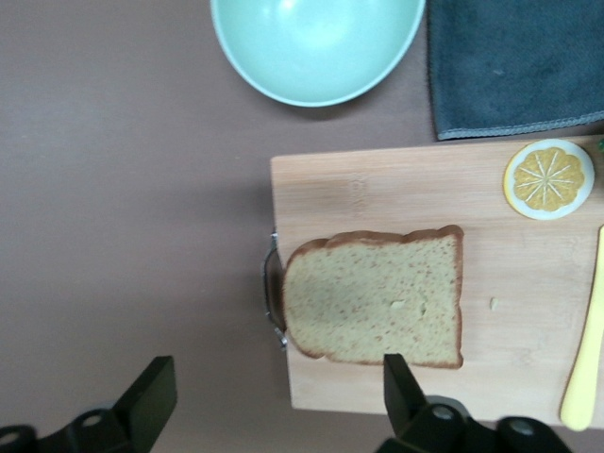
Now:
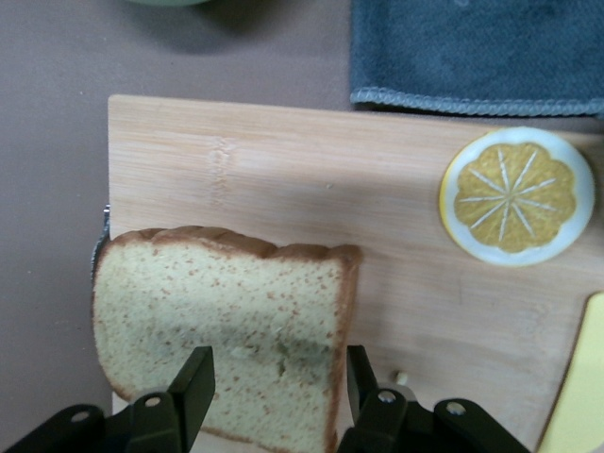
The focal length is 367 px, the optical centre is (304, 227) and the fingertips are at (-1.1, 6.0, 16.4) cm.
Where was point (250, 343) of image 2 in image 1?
[401, 298]
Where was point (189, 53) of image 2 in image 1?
[318, 121]
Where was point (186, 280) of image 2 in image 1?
[352, 267]
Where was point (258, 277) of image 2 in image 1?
[402, 255]
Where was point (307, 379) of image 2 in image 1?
[440, 313]
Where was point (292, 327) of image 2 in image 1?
[427, 282]
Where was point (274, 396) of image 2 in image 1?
[419, 329]
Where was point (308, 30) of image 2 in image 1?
[400, 98]
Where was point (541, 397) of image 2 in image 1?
[581, 294]
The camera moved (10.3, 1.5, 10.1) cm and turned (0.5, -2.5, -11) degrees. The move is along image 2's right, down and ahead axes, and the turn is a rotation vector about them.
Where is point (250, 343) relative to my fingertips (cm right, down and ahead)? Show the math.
Same point in image 1: (401, 298)
Lens distortion: small
Without the rotation = (401, 298) rotated by (-0.5, 2.5, 11) degrees = (403, 321)
Disparity in x = 403 - 250 = 153 px
Pixels from centre = 403 - 304 = 99 px
Depth = (focal length · move right - pixels from centre · move ahead) / disparity = (367 · 10.3 - 99 · 10.1) / 153 = (3780.1 - 999.9) / 153 = 2780.2 / 153 = 18.2 cm
Right of the camera = (x - centre x) · depth / focal length = (250 - 304) · 18.2 / 367 = -2.7 cm
Down from the camera = (y - centre y) · depth / focal length = (343 - 227) · 18.2 / 367 = 5.8 cm
Offset = (right, down, depth) - fingertips = (-2.7, 5.8, 18.2) - (-1.1, 6.0, 16.4) = (-1.6, -0.2, 1.8) cm
Between the fingers? no
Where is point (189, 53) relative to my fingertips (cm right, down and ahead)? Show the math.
Same point in image 1: (318, 121)
Lens distortion: small
Without the rotation = (318, 121) rotated by (-0.5, 2.5, 11) degrees = (354, 130)
Disparity in x = 354 - 189 = 165 px
Pixels from centre = 354 - 304 = 50 px
Depth = (focal length · move right - pixels from centre · move ahead) / disparity = (367 · 10.3 - 50 · 10.1) / 165 = (3780.1 - 505) / 165 = 3275.1 / 165 = 19.8 cm
Right of the camera ≈ -6.3 cm
Down from the camera ≈ -9.6 cm
Offset = (right, down, depth) - fingertips = (-6.3, -9.6, 19.8) - (-1.1, 6.0, 16.4) = (-5.2, -15.6, 3.4) cm
Between the fingers? no
